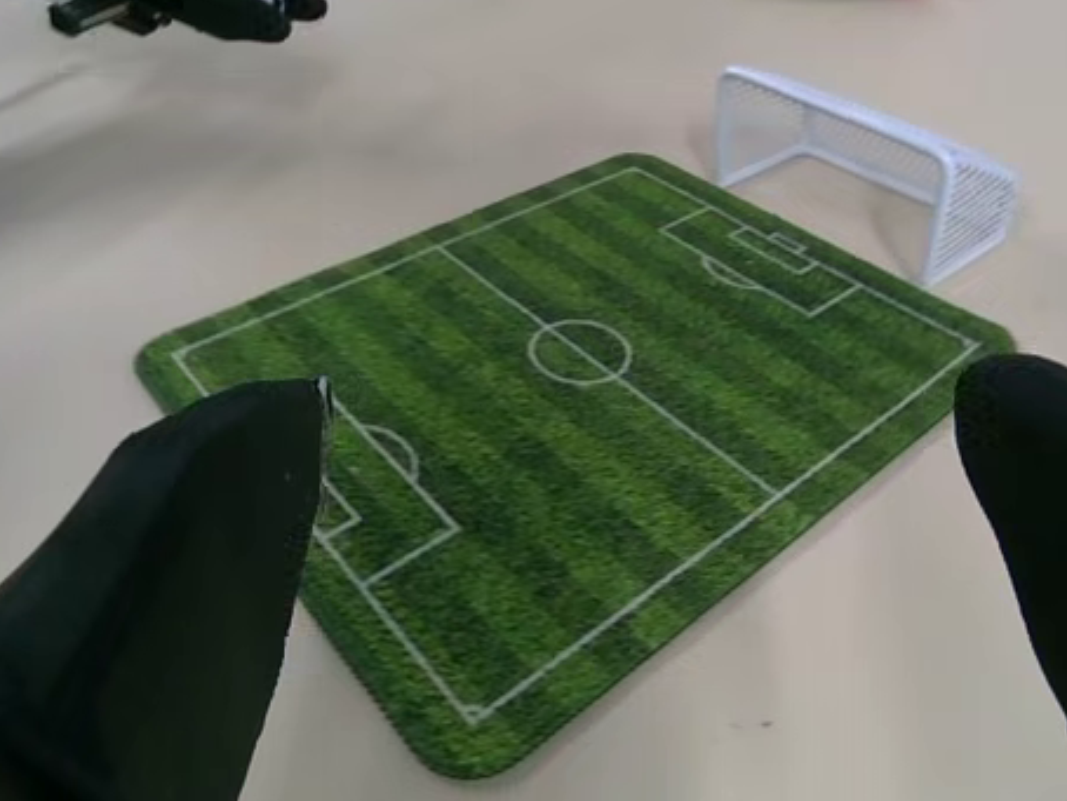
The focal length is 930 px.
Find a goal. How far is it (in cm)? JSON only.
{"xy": [948, 177], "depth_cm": 31.4}
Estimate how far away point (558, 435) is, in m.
0.284
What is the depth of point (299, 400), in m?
0.094
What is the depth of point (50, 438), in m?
0.282
